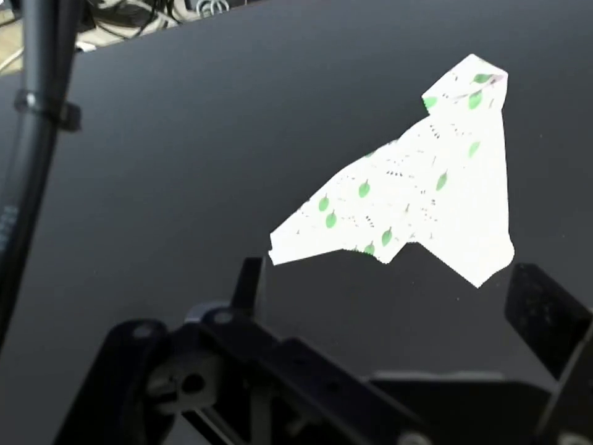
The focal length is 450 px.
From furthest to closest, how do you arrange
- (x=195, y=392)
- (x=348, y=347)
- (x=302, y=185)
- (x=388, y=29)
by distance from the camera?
(x=348, y=347), (x=302, y=185), (x=388, y=29), (x=195, y=392)

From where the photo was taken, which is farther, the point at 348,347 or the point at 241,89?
the point at 348,347

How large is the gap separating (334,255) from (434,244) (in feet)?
0.37

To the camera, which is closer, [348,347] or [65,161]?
[65,161]

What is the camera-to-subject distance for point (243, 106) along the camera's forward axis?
0.47m

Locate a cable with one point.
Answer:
(23, 185)

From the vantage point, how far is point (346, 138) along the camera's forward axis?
467 millimetres

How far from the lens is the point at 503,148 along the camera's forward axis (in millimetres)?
454

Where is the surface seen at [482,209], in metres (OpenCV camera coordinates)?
(0.197, -0.013, 0.476)

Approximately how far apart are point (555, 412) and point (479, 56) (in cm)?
42.3

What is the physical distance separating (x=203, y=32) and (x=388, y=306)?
1.178 ft

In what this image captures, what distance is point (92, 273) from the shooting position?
0.55 m

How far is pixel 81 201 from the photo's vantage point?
51.9 centimetres

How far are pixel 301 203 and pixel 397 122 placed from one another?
0.13 metres

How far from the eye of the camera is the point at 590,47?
1.376ft

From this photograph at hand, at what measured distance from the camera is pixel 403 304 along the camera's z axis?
0.53m

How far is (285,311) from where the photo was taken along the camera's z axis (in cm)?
54.7

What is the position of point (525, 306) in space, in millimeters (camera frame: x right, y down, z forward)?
(75, 27, 147)
